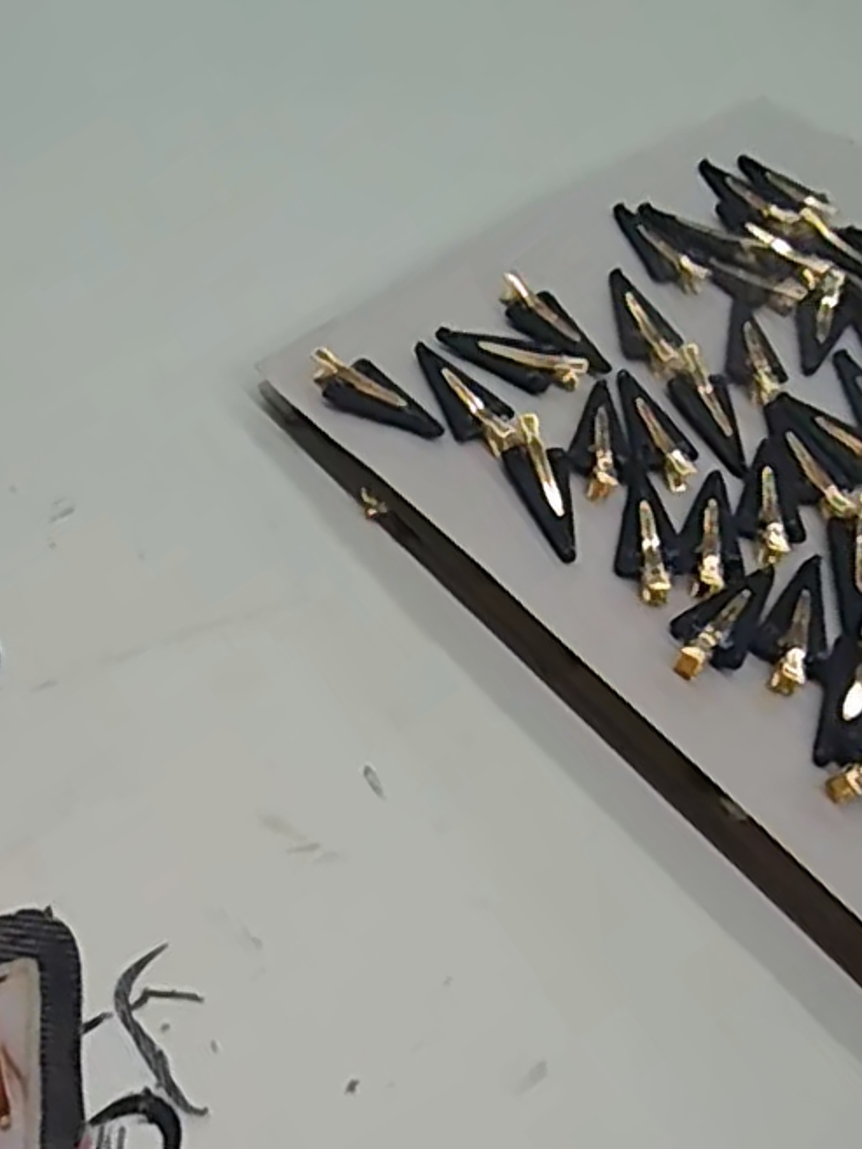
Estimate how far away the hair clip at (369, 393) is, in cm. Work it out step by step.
Edges: (313, 380), (440, 423)
Real size: about 5.3 cm
Size in the image = sqrt((440 - 313)^2 + (423 - 380)^2) = 134 px
Focal length: about 1010 px
Depth = focal length * real size / size in the image = 1010 * 5.3 / 134 = 39.9 cm
